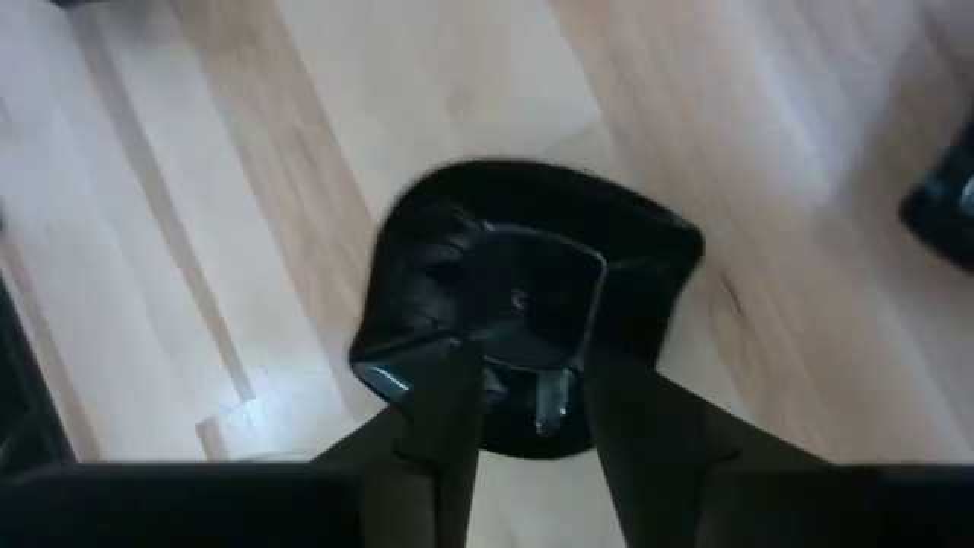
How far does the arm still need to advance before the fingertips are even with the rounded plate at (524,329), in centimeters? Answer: 2.4 centimeters
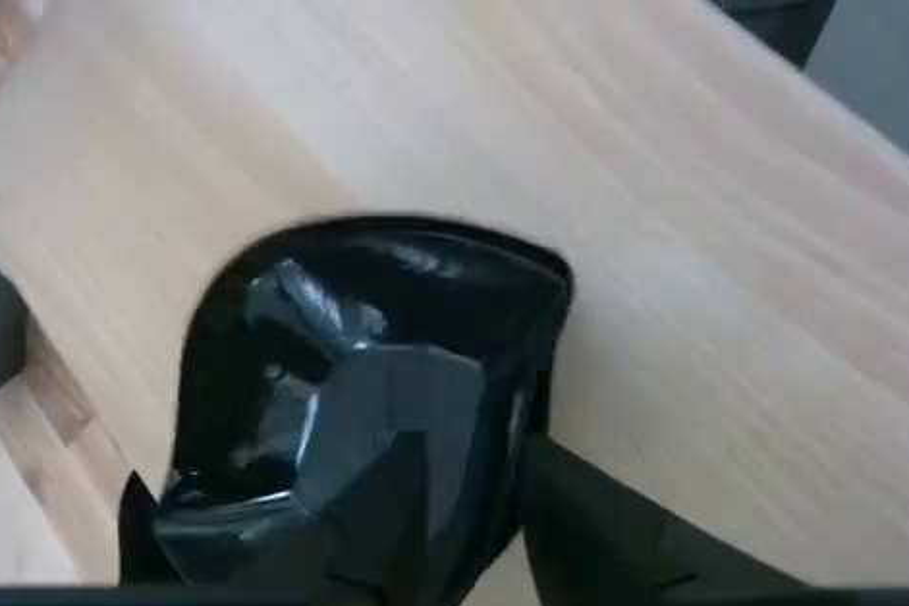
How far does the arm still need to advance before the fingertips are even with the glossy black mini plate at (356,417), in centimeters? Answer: 1.0 centimeters
